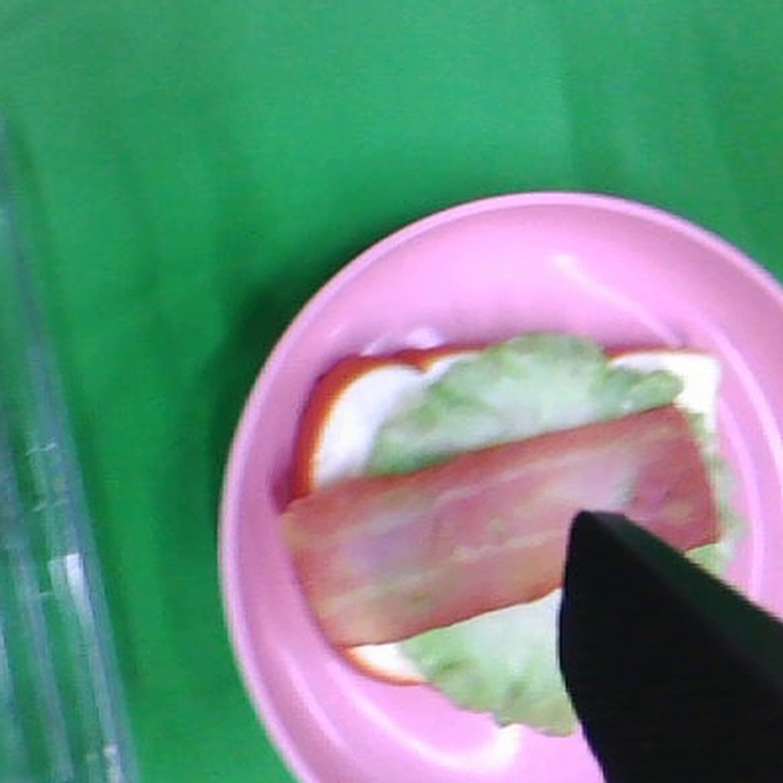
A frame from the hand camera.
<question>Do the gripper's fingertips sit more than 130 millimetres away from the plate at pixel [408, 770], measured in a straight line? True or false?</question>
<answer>True</answer>
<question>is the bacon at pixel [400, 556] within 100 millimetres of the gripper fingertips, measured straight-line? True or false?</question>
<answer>False</answer>
